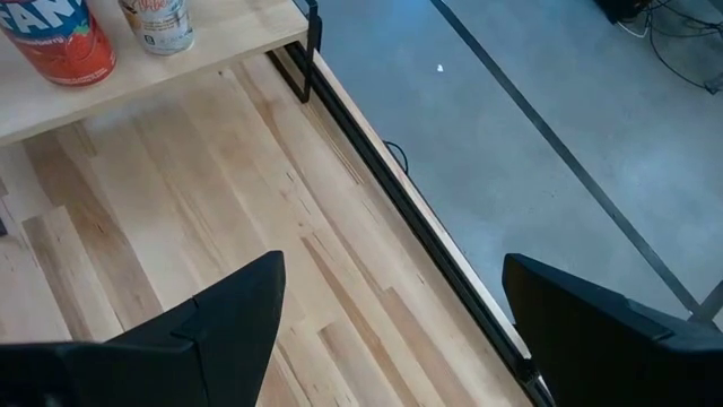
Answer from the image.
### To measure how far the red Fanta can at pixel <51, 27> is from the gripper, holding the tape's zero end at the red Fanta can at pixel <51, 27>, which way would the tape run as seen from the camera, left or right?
right

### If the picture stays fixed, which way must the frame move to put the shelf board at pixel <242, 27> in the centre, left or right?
left

